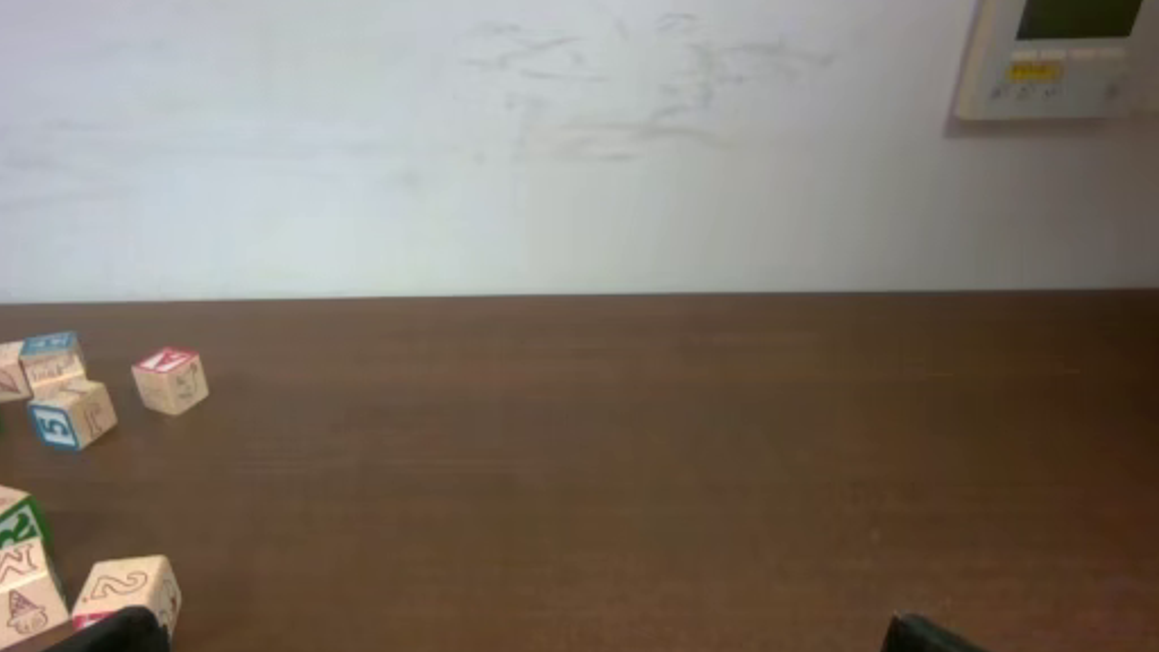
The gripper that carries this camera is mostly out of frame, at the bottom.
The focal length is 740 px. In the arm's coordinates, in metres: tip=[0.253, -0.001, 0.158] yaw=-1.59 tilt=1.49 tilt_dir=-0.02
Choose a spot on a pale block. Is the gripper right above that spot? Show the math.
Pale block: at (14, 598)
Spot straight below the gripper: below the image
Offset right in the image ≈ -0.216 m
Offset up in the image ≈ 0.153 m
Image right, in the arm's axes = (cos(yaw), sin(yaw)) = (cos(-1.59), sin(-1.59)) = (-0.019, -1.000)
Image up, in the arm's axes = (-sin(yaw), cos(yaw)) = (1.000, -0.019)
Move = offset right * image right + offset up * image up = -0.216 * (-0.019, -1.000) + 0.153 * (1.000, -0.019) = (0.157, 0.213) m
New position = tip + move = (0.253, -0.001) + (0.157, 0.213) = (0.410, 0.212) m
Distance to move = sqrt(0.157^2 + 0.213^2) = 0.265 m
Lined up (within 0.02 m)? 0.265 >= 0.02, so no
